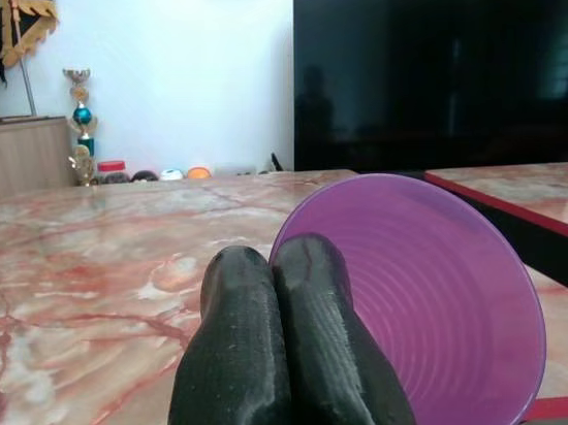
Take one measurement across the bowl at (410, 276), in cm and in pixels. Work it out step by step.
Physical size ≈ 7.6 cm
Opposite edges: (334, 183), (524, 415)
Apparent size = sqrt((524 - 334)^2 + (415 - 183)^2) = 300 px
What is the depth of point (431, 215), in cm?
12.9
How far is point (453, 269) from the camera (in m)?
0.133
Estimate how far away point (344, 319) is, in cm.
6.8
